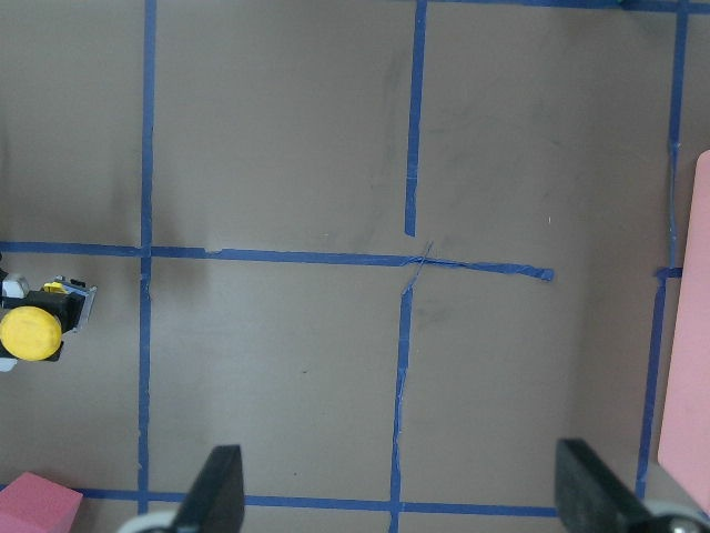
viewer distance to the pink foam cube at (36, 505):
45.7 cm.
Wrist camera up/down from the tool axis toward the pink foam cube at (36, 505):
Down.
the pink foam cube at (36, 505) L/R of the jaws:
Left.
